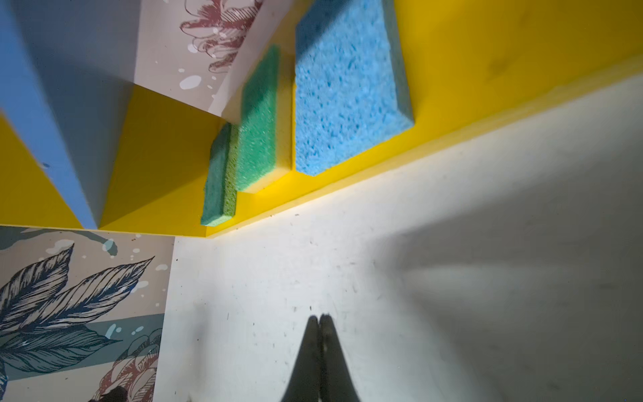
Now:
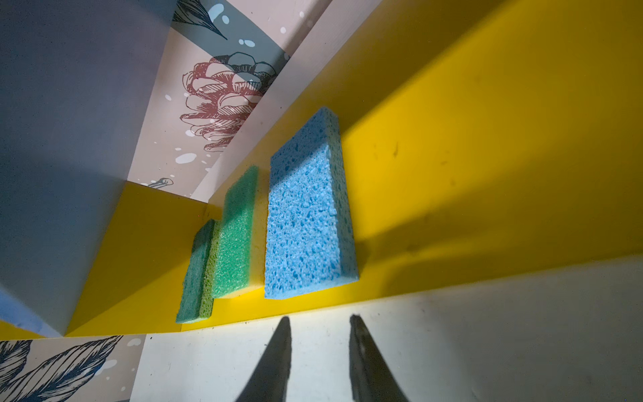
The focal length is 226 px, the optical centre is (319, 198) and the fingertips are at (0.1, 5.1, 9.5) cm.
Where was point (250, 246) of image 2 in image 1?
[275, 129]
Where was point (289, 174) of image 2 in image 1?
[322, 32]
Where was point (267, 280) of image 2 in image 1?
[298, 153]
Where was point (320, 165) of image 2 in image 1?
out of view
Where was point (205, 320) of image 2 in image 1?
[229, 220]
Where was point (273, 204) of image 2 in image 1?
[302, 75]
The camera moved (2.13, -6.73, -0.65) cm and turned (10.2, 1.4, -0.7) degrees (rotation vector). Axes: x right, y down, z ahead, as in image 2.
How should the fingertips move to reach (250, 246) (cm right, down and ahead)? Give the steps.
In image 1: (275, 129)
Lens distortion: small, but non-square pixels can throw off triangulation
Depth ~ 19.9 cm
Right of the camera ~ -6.1 cm
Down from the camera ~ 3.9 cm
From the fingertips = (right, down, depth) - fingertips = (-6.1, 3.9, 19.9) - (0.1, 5.1, 9.5) = (-6.2, -1.2, 10.4) cm
Between the fingers? no
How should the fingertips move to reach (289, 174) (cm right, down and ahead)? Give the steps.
In image 1: (322, 32)
Lens distortion: small, but non-square pixels can throw off triangulation
Depth ~ 17.8 cm
Right of the camera = (x - centre x) * depth / focal length = (289 - 319) * 17.8 / 226 = -2.4 cm
Down from the camera = (y - centre y) * depth / focal length = (174 - 198) * 17.8 / 226 = -1.9 cm
From the fingertips = (right, down, depth) - fingertips = (-2.4, -1.9, 17.8) - (0.1, 5.1, 9.5) = (-2.5, -7.0, 8.3) cm
Between the fingers? no
